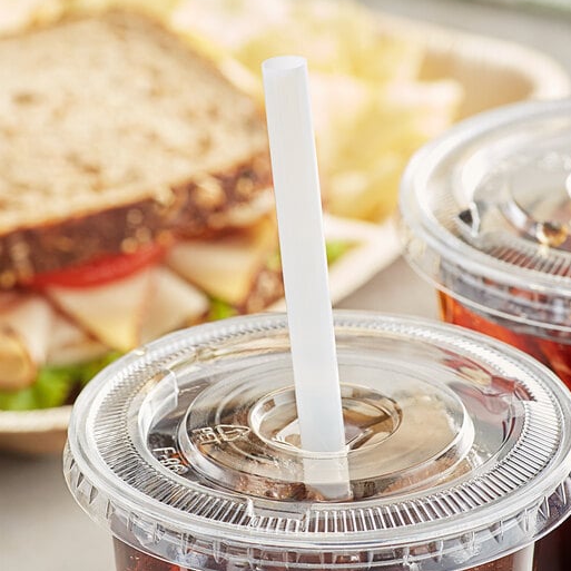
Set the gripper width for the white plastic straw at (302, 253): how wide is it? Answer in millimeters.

8 millimetres

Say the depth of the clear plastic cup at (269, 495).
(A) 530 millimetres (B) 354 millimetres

B

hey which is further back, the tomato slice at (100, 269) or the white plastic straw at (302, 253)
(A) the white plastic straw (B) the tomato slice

B

